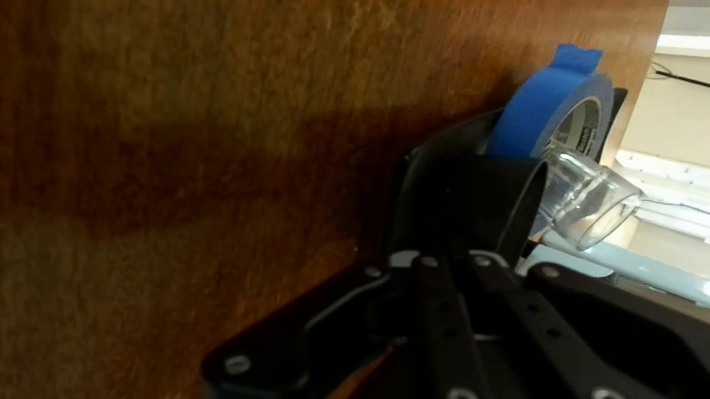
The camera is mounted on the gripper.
<question>Check if the black bowl at pixel x=488, y=189 is closer to camera than the thin black tray at pixel x=471, y=133.</question>
<answer>yep</answer>
<question>Check if the spot at pixel x=493, y=52 is closer to camera than the spot at pixel x=389, y=65.</question>
<answer>nope</answer>
<question>Check if the spot at pixel x=375, y=284 is closer to camera than the blue tape roll at pixel x=522, y=121.</question>
<answer>yep</answer>
